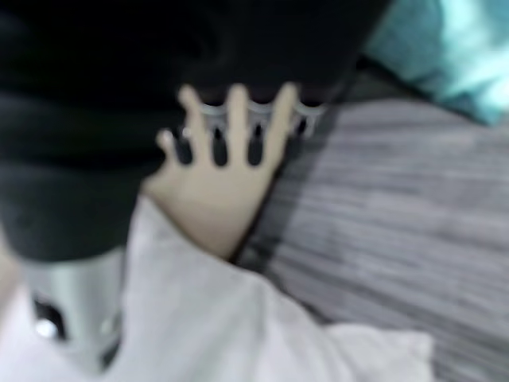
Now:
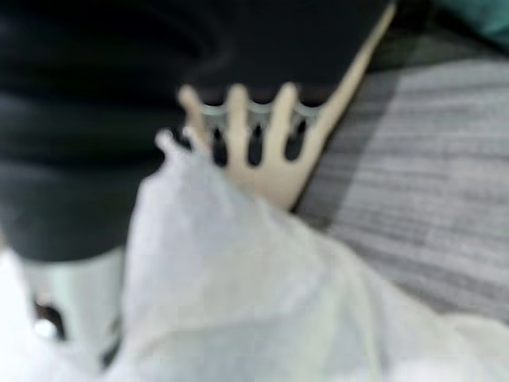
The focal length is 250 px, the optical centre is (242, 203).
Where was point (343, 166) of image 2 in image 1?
[291, 192]
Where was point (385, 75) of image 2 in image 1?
[329, 108]
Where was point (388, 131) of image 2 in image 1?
[326, 162]
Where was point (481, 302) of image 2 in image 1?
[378, 311]
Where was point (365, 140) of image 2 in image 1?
[309, 169]
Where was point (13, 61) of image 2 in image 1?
on the gripper
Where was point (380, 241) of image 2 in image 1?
[313, 259]
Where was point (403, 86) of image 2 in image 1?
[342, 120]
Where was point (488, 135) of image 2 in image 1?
[398, 171]
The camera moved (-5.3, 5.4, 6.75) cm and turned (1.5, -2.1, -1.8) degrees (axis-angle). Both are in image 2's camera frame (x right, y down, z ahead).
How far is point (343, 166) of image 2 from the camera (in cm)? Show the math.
In image 1: (291, 192)
Lens distortion: small
Corrected for the turn = (291, 192) rotated by (-1.5, 2.1, 1.8) degrees = (301, 200)
Disparity in x = 301 - 343 = -42 px
Pixels from centre = 301 - 242 = 59 px
Depth = (focal length × move right - pixels from centre × move ahead) / disparity = (250 × (-5.3) - 59 × 6.75) / (-42) = (-1325 - 398.25) / (-42) = -1723.25 / (-42) = 41.0 cm
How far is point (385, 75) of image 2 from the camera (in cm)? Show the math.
In image 1: (329, 108)
Lens distortion: small
Corrected for the turn = (329, 108) rotated by (-1.5, 2.1, 1.8) degrees = (341, 117)
Disparity in x = 341 - 385 = -44 px
Pixels from centre = 341 - 242 = 99 px
Depth = (focal length × move right - pixels from centre × move ahead) / disparity = (250 × (-5.3) - 99 × 6.75) / (-44) = (-1325 - 668.25) / (-44) = -1993.25 / (-44) = 45.3 cm
